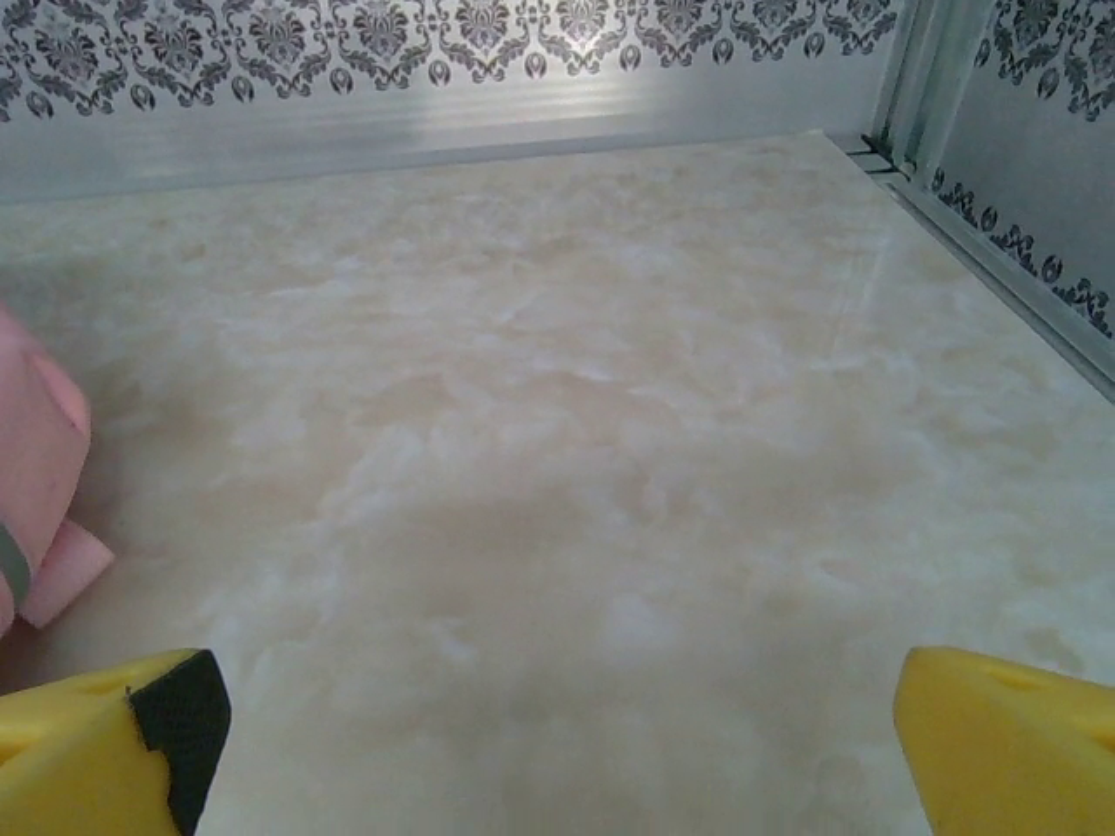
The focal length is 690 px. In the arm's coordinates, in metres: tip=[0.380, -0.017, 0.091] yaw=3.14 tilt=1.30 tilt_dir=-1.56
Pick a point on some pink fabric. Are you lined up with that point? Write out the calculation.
Pink fabric: pixel (44, 410)
Where the gripper would land if lowered vertically: below the image
Gap right in the image ≈ -0.145 m
Gap up in the image ≈ 0.101 m
Image right, in the arm's axes = (cos(yaw), sin(yaw)) = (cos(3.14), sin(3.14)) = (-1.000, 0.002)
Image up, in the arm's axes = (-sin(yaw), cos(yaw)) = (-0.002, -1.000)
Move = gap right × image right + gap up × image up = -0.145 × (-1.000, 0.002) + 0.101 × (-0.002, -1.000) = (0.145, -0.101) m
Target = tip + move = (0.380, -0.017) + (0.145, -0.101) = (0.525, -0.118) m
Distance to move = √(0.145² + (-0.101)²) = 0.177 m
Lined up (within 0.02 m)? 0.177 ≥ 0.02, so no
